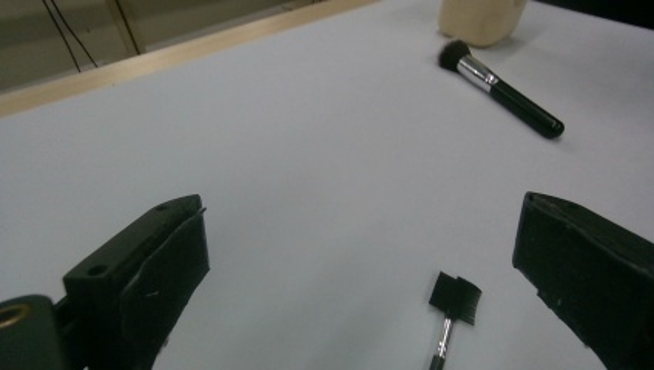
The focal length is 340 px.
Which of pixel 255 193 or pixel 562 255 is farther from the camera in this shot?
pixel 255 193

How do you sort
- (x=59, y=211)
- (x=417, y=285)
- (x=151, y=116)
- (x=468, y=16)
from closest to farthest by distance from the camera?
1. (x=417, y=285)
2. (x=59, y=211)
3. (x=151, y=116)
4. (x=468, y=16)

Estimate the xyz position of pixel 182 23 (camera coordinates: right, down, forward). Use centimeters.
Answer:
(-61.6, -68.9, 141.6)

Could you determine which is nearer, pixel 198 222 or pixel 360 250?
pixel 198 222

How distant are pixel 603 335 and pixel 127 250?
3.83 inches

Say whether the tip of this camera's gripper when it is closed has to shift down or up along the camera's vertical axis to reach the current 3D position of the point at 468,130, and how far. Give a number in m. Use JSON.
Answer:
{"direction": "up", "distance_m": 0.057}

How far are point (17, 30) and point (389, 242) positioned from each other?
142.4 centimetres

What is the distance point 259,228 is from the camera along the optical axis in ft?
0.735

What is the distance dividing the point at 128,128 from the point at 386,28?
0.341 m

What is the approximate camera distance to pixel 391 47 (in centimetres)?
41.3

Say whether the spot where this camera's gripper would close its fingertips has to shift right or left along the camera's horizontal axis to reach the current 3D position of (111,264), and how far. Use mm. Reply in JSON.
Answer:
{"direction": "left", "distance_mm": 49}

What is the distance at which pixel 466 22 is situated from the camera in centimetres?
40.1

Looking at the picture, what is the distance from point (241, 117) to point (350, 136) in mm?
103

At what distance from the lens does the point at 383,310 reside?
0.187m

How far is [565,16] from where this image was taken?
0.490 meters

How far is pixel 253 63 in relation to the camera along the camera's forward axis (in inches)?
14.91

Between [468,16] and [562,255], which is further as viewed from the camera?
[468,16]

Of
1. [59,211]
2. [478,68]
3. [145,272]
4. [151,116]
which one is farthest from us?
[478,68]

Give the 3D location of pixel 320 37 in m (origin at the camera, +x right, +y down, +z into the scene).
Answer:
(-0.010, -0.190, 0.430)

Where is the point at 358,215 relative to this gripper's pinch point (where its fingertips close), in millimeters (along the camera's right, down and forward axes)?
(12, 13, 119)

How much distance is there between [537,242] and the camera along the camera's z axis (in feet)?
0.276

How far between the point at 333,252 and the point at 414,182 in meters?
0.087

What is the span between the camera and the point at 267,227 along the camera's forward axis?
0.737ft

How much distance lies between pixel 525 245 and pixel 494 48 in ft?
1.336

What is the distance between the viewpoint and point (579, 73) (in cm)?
37.5

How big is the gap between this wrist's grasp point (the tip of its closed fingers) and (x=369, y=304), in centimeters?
9.8

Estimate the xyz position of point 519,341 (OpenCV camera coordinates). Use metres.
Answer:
(0.102, 0.083, 0.177)
